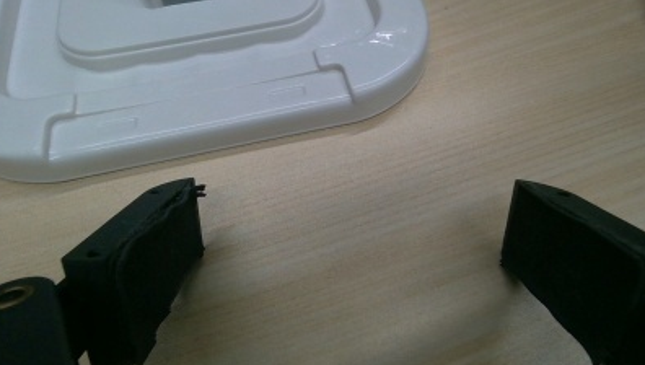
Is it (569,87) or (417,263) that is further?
(569,87)

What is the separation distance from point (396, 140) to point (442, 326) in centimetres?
5.9

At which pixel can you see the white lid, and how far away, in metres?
(196,82), 0.122 metres

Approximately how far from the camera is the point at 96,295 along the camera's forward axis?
6.1 cm

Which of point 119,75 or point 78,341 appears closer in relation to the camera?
point 78,341

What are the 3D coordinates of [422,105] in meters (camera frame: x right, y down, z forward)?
(0.036, -0.028, 0.126)

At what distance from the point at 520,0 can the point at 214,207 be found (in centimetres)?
15.3

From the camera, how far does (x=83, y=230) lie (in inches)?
4.20

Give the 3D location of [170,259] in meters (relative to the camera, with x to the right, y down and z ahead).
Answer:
(-0.033, 0.017, 0.077)

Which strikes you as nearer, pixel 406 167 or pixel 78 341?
pixel 78 341

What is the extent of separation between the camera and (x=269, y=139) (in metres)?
0.120

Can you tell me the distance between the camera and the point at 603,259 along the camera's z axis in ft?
0.203

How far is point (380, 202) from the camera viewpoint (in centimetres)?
11.0

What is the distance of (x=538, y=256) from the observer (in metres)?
0.077

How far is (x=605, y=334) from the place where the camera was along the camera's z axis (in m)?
0.062

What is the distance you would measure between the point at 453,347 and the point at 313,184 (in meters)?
0.060

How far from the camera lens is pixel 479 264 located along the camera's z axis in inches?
3.99

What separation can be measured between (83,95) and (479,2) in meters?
0.159
